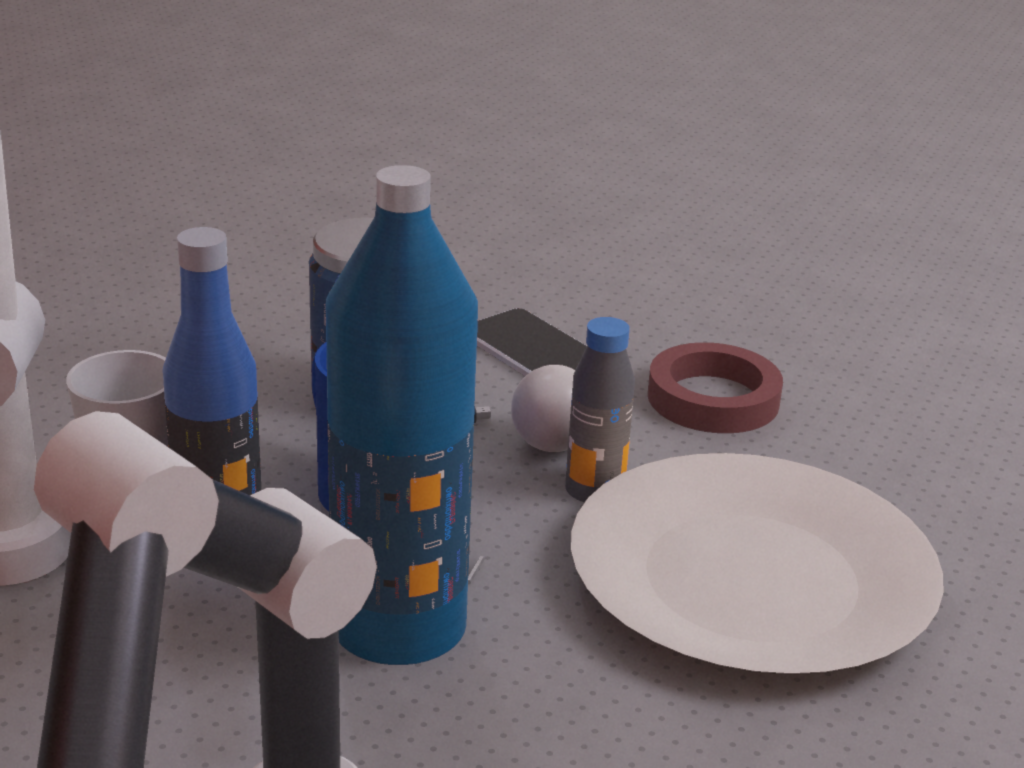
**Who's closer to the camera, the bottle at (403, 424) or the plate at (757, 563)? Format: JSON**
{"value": "bottle"}

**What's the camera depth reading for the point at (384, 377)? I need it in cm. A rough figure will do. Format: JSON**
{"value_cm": 88}

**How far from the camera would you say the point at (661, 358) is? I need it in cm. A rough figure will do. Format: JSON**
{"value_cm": 130}

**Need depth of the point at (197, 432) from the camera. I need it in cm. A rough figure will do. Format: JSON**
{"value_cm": 101}

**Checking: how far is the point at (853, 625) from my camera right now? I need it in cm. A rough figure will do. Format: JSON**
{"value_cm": 102}

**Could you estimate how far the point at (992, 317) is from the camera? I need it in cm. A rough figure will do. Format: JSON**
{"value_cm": 144}

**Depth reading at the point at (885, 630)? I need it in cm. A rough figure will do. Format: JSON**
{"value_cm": 101}

